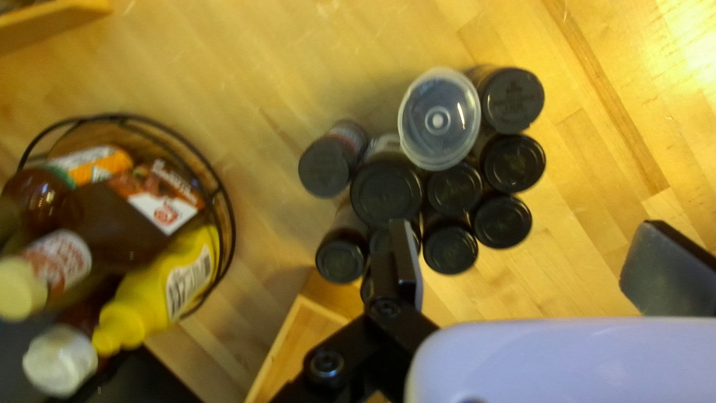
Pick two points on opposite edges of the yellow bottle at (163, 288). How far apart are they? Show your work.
True span ≈ 14.8 cm
Edges: (92, 343), (219, 246)
Span in the image = √((219 − 92)² + (343 − 246)²) = 160 px
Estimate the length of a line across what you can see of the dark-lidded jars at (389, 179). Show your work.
True span ≈ 5.2 cm
Edges: (350, 189), (419, 172)
Span in the image = √((419 − 350)² + (189 − 172)²) = 71 px
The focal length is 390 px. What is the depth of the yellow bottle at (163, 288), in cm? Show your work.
Depth = focal length × true span ÷ span in the image = 390 × 14.8 ÷ 160 = 36.1 cm
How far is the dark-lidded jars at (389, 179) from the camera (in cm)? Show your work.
Depth = focal length × true span ÷ span in the image = 390 × 5.2 ÷ 71 = 28.6 cm
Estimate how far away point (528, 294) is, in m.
0.439
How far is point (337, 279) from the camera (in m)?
0.340
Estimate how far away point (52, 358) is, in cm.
32.4
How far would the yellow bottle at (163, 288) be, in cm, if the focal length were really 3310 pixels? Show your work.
Depth = focal length × true span ÷ span in the image = 3310 × 14.8 ÷ 160 = 306.2 cm
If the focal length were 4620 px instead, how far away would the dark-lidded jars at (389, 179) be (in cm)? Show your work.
Depth = focal length × true span ÷ span in the image = 4620 × 5.2 ÷ 71 = 338.4 cm
